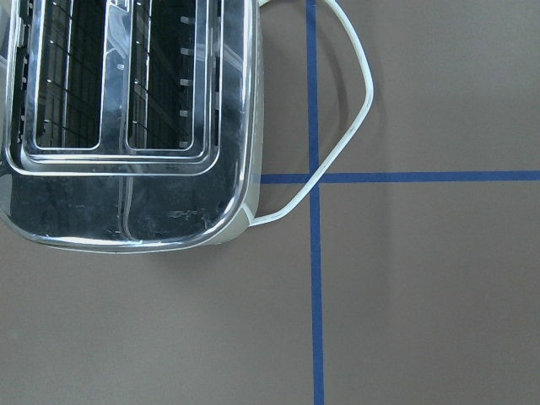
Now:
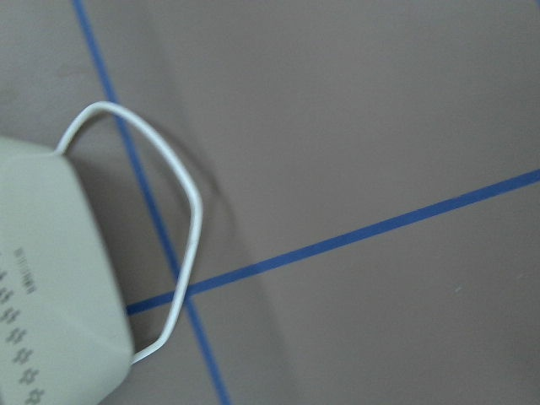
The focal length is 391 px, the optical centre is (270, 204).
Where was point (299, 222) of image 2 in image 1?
[440, 151]
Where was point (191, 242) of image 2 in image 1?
[349, 131]
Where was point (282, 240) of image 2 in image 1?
[420, 161]
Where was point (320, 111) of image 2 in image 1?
[488, 66]
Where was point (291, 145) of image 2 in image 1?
[455, 84]
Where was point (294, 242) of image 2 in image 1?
[431, 167]
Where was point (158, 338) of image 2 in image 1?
[278, 210]
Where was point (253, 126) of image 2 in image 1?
[428, 57]
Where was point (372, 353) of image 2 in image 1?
[467, 282]
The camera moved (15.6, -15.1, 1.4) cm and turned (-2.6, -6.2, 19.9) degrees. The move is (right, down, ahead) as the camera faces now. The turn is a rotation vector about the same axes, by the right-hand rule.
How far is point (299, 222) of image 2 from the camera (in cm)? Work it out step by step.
In image 1: (440, 151)
Lens distortion: small
Without the rotation = (440, 151) rotated by (2.6, 6.2, -19.9) degrees = (460, 64)
Parallax in x = 460 − 299 = 161 px
Pixels from centre = 460 − 270 = 190 px
Depth = (focal length × move right − pixels from centre × move ahead) / parallax = (391 × 15.6 − 190 × 1.4) / 161 = (6099.6 − 266) / 161 = 5833.6 / 161 = 36.2 cm
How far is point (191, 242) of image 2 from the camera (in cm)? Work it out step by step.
In image 1: (349, 131)
Lens distortion: small
Without the rotation = (349, 131) rotated by (2.6, 6.2, -19.9) degrees = (360, 80)
Parallax in x = 360 − 191 = 169 px
Pixels from centre = 360 − 270 = 90 px
Depth = (focal length × move right − pixels from centre × move ahead) / parallax = (391 × 15.6 − 90 × 1.4) / 169 = (6099.6 − 126) / 169 = 5973.6 / 169 = 35.3 cm
